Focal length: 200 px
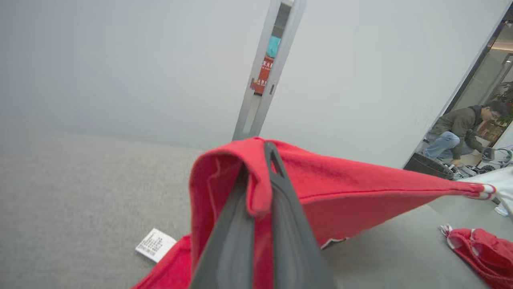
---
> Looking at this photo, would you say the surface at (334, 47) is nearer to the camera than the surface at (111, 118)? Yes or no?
no
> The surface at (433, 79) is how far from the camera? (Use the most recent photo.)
That's 84.8 cm.
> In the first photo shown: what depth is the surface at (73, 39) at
46.3 cm or so.
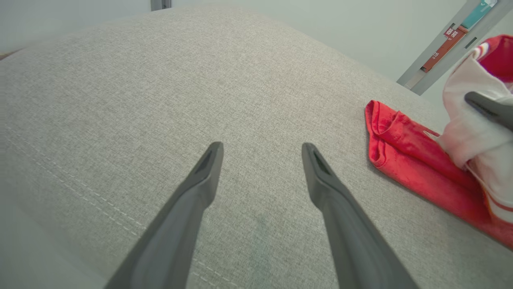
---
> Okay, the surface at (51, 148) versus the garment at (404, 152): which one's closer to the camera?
The surface at (51, 148).
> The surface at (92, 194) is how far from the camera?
Looks like 13.4 cm.
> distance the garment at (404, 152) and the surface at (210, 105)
It's about 21.9 cm.
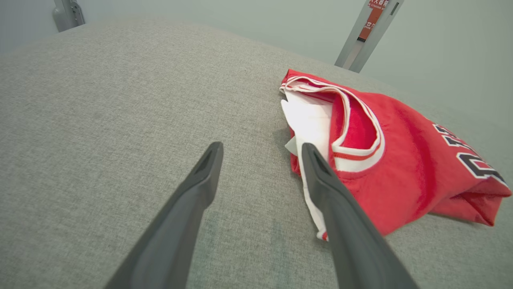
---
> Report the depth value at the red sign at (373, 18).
Somewhere near 59.3 cm.
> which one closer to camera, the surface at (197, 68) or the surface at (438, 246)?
That's the surface at (438, 246).
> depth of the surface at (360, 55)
Approximately 66.8 cm.
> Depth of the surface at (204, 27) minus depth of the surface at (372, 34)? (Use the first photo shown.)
Roughly -15.3 cm.
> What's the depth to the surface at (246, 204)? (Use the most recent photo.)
About 15.2 cm from the camera.
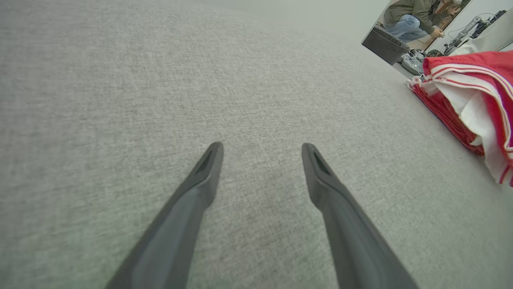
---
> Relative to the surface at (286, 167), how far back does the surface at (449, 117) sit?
My estimate is 15.7 cm.
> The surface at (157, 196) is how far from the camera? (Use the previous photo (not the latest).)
Close to 14.3 cm.
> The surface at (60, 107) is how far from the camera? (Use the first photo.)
It's about 52.6 cm away.
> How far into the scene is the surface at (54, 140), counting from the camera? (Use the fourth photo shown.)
Looks like 8.6 cm.
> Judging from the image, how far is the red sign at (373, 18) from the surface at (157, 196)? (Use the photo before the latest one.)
Straight line: 75.0 cm.
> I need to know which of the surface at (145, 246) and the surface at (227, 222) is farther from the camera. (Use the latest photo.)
The surface at (227, 222) is further away.
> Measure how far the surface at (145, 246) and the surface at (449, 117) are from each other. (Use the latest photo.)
Looks like 39.6 cm.
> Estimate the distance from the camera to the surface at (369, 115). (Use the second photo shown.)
The camera is 25.3 cm from the surface at (369, 115).
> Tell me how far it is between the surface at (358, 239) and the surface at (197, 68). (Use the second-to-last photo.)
I get 26.0 cm.
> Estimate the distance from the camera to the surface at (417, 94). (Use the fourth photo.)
Roughly 32.1 cm.
